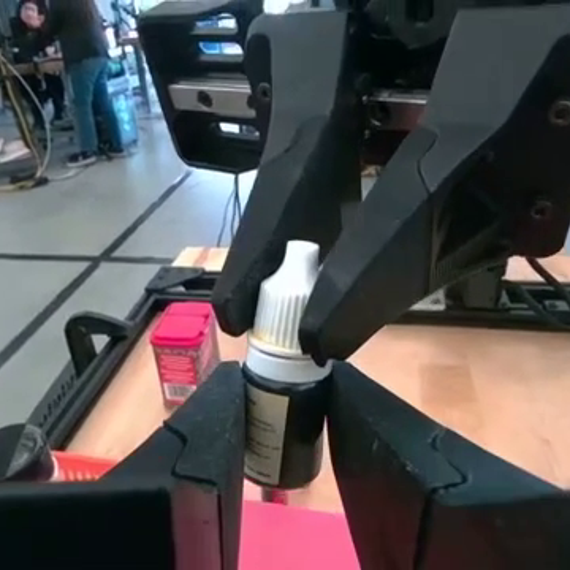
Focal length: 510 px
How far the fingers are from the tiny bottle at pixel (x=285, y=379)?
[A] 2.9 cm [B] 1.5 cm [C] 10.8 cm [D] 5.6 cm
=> [B]
